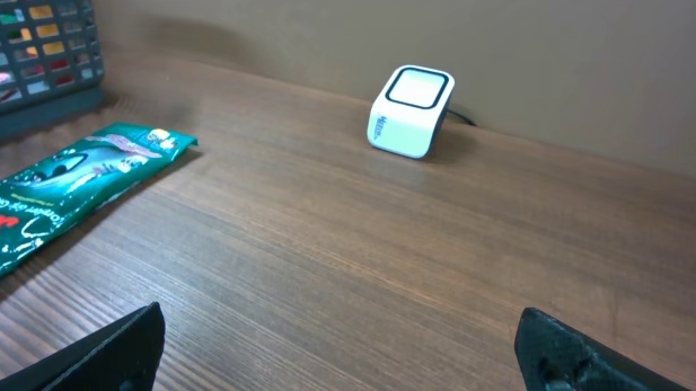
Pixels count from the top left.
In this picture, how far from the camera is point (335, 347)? Approximately 10.6 inches.
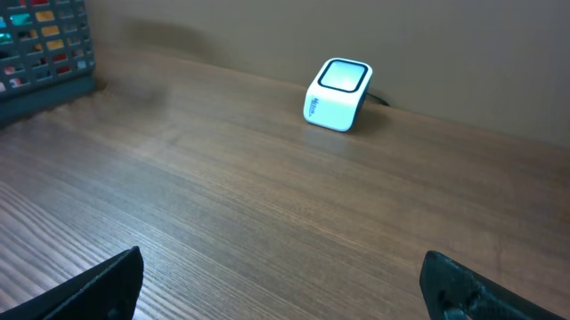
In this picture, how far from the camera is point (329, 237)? Approximately 12.3 inches.
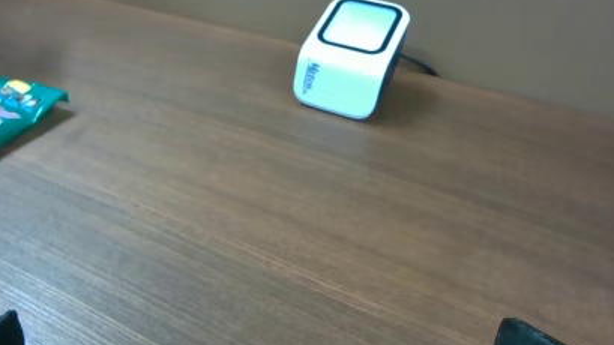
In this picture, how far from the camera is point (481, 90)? Approximately 23.4 inches.
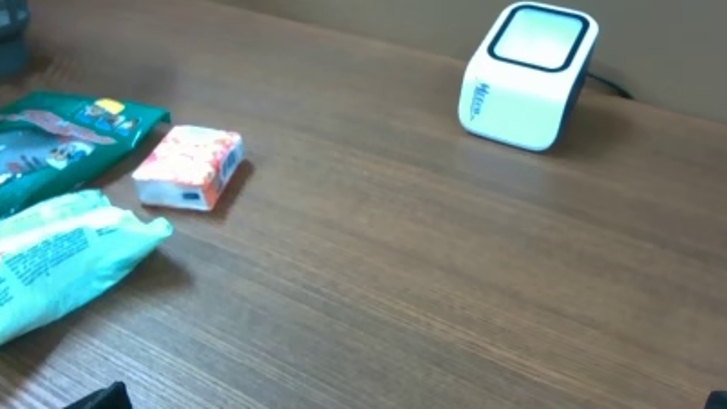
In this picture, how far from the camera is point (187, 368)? Approximately 12.1 inches.
